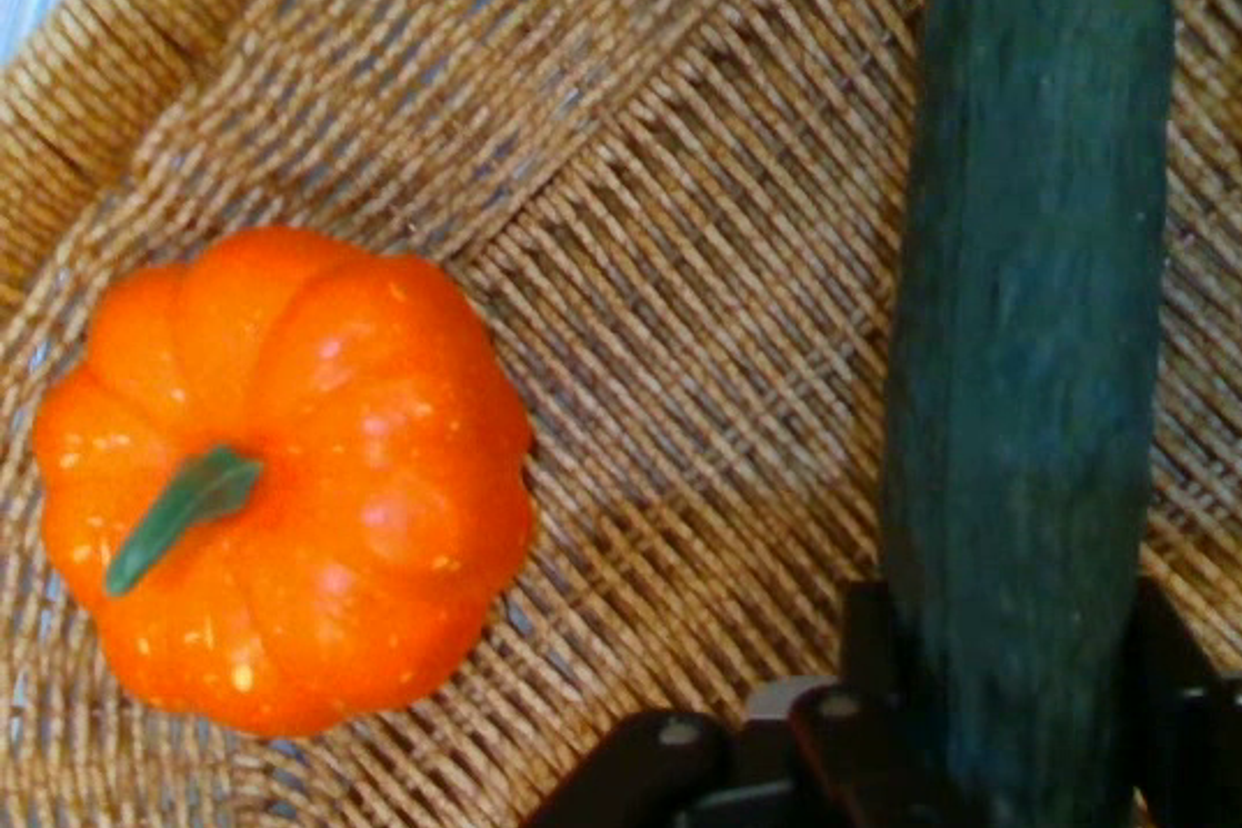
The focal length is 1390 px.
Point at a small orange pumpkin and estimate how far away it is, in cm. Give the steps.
Location: (278, 475)
Edges: (202, 258), (372, 711)
Apparent size = sqrt((372 - 202)^2 + (711 - 258)^2) = 484 px
Physical size: about 7.6 cm
Depth = focal length * physical size / apparent size = 1390 * 7.6 / 484 = 21.8 cm
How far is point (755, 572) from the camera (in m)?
0.246
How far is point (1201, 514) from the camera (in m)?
0.227
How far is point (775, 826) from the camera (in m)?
0.134
